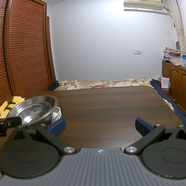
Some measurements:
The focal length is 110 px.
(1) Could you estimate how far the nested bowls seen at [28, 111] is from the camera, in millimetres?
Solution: 309 millimetres
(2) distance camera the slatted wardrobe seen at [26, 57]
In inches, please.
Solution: 38.8 inches
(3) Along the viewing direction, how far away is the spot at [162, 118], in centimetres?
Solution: 26.2 centimetres
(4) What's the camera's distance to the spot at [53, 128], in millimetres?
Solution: 96 millimetres
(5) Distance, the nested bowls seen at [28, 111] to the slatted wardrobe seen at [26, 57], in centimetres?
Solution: 98.9 centimetres
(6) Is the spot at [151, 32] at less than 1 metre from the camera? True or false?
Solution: false
